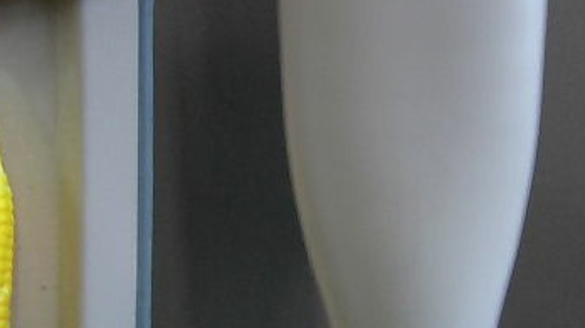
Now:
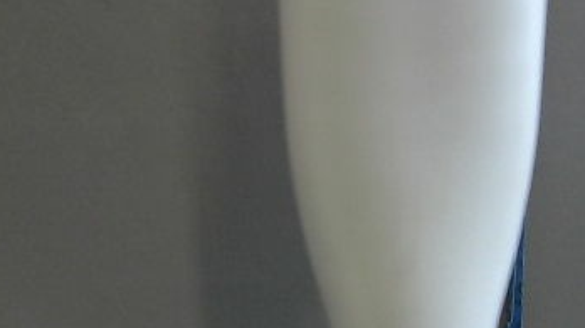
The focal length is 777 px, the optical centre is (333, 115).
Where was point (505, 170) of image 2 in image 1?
moved
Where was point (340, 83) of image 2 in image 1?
moved
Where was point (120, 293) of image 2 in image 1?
out of view
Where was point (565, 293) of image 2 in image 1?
out of view
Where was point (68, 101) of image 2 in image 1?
out of view
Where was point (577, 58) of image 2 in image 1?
out of view
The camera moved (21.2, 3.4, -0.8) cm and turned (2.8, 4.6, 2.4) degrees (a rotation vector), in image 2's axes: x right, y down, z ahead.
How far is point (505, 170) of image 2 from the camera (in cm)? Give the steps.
Same point in image 1: it moved, so can't triangulate
Depth ≈ 14.1 cm
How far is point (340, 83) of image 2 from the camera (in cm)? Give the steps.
Same point in image 1: it moved, so can't triangulate
Depth ≈ 13.7 cm
